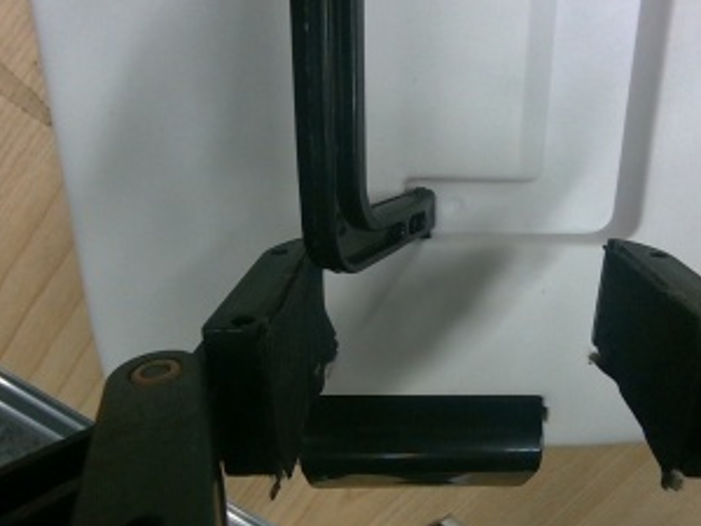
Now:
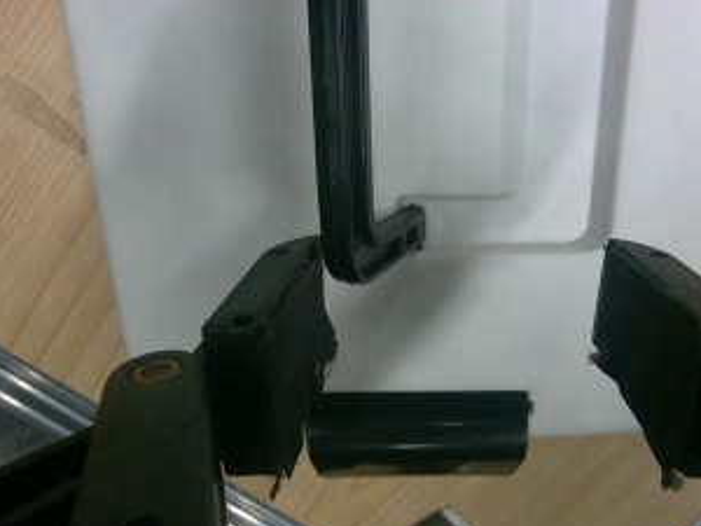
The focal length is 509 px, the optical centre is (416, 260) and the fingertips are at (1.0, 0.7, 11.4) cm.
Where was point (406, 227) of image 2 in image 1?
[410, 212]
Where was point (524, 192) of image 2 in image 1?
[544, 178]
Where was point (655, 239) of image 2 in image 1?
[686, 232]
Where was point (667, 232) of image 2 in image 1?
[700, 222]
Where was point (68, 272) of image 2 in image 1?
[32, 260]
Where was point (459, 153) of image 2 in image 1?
[473, 131]
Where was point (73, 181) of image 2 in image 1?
[37, 157]
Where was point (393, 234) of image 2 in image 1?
[393, 219]
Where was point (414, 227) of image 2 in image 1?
[421, 213]
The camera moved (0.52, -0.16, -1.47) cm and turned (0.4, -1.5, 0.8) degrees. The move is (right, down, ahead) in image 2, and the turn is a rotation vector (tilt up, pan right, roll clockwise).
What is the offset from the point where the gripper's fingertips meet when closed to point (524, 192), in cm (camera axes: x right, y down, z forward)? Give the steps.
Match in image 1: (544, 178)
Lens distortion: small
Corrected for the turn = (544, 178) rotated by (-0.4, 1.5, -0.8) degrees = (557, 179)
Shift in x = 557 − 524 = 33 px
Pixels from centre = 557 − 416 = 141 px
Depth = (focal length × move right − pixels from centre × move ahead) ÷ shift = (509 × 0.52 − 141 × (-1.47)) ÷ 33 = (264.68 − (-207.27)) ÷ 33 = 471.95 ÷ 33 = 14.3 cm
Right of the camera = (x − centre x) × depth ÷ focal length = (524 − 416) × 14.3 ÷ 509 = 3.0 cm
Down from the camera = (y − centre y) × depth ÷ focal length = (192 − 260) × 14.3 ÷ 509 = -1.9 cm
Offset = (right, down, depth) − fingertips = (3.0, -1.9, 14.3) − (1.0, 0.7, 11.4) = (2.0, -2.6, 2.9) cm
Would the fingertips close on that exact spot? no
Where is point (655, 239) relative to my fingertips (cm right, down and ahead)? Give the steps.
Match in image 1: (686, 232)
Lens distortion: small
Corrected for the turn = (686, 232) rotated by (-0.4, 1.5, -0.8) degrees = (703, 231)
Shift in x = 703 − 655 = 48 px
Pixels from centre = 703 − 416 = 287 px
Depth = (focal length × move right − pixels from centre × move ahead) ÷ shift = (509 × 0.52 − 287 × (-1.47)) ÷ 48 = (264.68 − (-421.89)) ÷ 48 = 686.57 ÷ 48 = 14.3 cm
Right of the camera = (x − centre x) × depth ÷ focal length = (655 − 416) × 14.3 ÷ 509 = 6.7 cm
Down from the camera = (y − centre y) × depth ÷ focal length = (239 − 260) × 14.3 ÷ 509 = -0.6 cm
Offset = (right, down, depth) − fingertips = (6.7, -0.6, 14.3) − (1.0, 0.7, 11.4) = (5.7, -1.3, 2.9) cm
Would the fingertips close on that exact spot? no
